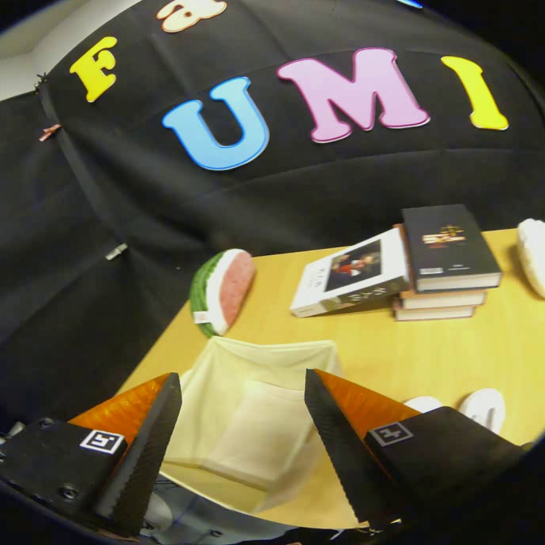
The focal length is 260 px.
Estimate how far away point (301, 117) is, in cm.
56.5
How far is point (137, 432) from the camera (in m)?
0.077
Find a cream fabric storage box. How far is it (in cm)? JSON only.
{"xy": [254, 403], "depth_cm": 39.9}
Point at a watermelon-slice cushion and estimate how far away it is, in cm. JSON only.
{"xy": [223, 291], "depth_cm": 61.4}
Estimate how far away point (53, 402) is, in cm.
65.4
